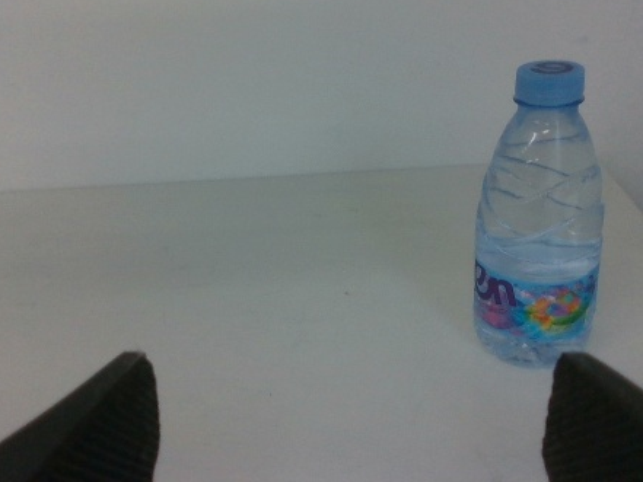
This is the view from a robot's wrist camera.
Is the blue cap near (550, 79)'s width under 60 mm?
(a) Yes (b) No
(a)

